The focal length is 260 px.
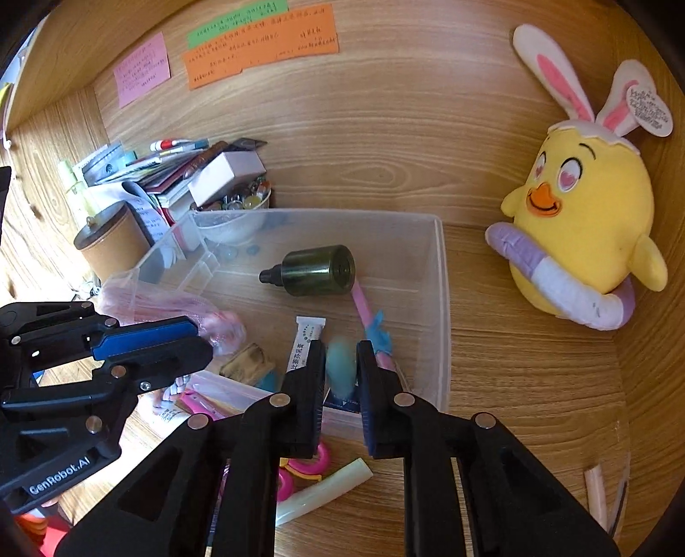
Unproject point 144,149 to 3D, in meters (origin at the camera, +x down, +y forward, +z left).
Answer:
(-0.237, 0.327, 0.338)

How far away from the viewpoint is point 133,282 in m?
0.169

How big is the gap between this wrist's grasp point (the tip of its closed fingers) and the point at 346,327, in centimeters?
9.3

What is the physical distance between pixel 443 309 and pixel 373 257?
0.373 ft

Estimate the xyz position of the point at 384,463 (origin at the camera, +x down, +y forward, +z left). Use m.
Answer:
(0.116, 0.142, -0.031)

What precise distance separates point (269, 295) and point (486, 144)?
284mm

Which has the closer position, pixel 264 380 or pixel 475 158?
pixel 264 380

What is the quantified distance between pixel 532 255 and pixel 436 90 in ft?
0.614

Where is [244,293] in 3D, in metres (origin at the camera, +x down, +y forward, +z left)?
(0.009, 0.264, 0.097)

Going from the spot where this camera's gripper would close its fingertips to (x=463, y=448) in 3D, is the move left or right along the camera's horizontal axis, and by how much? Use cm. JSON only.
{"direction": "right", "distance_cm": 3.7}

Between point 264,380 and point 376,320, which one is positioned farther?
point 376,320

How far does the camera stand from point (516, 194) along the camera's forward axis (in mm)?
235

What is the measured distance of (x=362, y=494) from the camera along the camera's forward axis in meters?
0.129

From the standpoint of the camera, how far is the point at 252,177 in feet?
0.987

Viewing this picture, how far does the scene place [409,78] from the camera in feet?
0.657

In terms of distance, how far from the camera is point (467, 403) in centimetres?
16.2

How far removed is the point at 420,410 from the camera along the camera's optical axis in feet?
0.239

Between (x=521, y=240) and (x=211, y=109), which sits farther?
(x=211, y=109)

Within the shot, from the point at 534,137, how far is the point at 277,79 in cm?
29.5

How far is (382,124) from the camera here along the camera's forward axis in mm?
247

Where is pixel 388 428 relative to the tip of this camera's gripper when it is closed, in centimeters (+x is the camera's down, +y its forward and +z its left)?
(0.7, -5.8, -1.4)

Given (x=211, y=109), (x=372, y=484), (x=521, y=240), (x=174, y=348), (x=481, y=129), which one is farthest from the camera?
(x=211, y=109)

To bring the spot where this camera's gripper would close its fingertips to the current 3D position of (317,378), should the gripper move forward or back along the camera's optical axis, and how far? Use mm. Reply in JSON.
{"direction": "back", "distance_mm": 36}

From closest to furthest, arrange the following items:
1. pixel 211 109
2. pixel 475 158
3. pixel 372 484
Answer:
pixel 372 484, pixel 475 158, pixel 211 109

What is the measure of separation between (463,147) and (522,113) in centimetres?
8.4

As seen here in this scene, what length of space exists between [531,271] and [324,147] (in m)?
0.253

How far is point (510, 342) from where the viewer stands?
0.618ft
